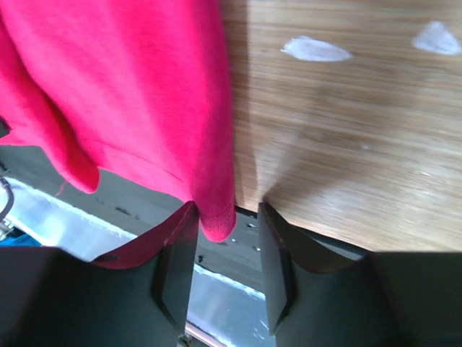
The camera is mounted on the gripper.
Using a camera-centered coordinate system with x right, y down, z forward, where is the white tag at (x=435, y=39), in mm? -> (46, -30, 63)
